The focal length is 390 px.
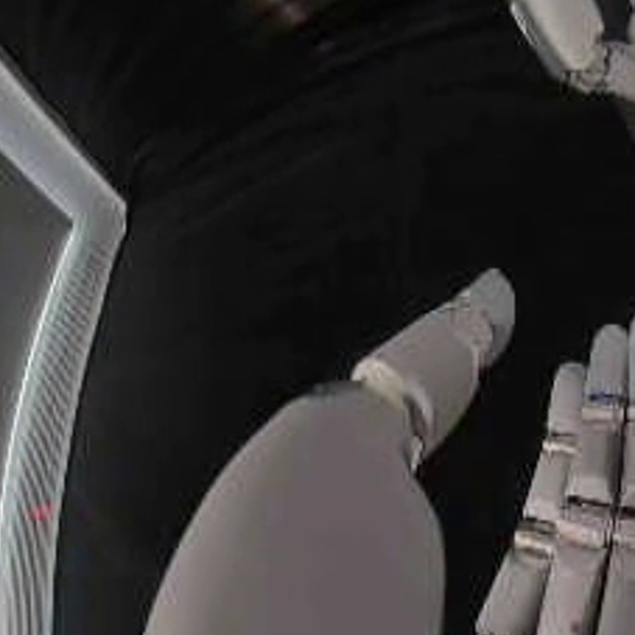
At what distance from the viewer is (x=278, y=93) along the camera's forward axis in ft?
5.12

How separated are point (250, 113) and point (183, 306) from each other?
2.524ft

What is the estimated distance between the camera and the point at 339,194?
1060 millimetres

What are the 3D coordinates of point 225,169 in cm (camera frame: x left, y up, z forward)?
(36.4, 45.2, 147.3)

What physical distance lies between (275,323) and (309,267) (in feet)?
0.46

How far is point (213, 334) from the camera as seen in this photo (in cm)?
103.3

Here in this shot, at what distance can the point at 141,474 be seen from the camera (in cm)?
94.0

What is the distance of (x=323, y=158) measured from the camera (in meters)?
1.19

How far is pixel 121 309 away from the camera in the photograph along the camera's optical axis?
1.35 metres

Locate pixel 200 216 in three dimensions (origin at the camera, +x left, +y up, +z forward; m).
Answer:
(0.425, 0.292, 1.386)

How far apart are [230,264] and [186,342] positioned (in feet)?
0.72

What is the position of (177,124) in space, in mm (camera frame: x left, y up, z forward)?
(597, 637, 1545)

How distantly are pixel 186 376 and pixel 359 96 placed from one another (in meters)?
0.90

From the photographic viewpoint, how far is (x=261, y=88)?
153.7 centimetres

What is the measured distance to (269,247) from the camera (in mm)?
1101

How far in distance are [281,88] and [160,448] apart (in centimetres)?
118.7

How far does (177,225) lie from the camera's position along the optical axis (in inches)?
56.52

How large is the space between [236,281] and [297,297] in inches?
9.70
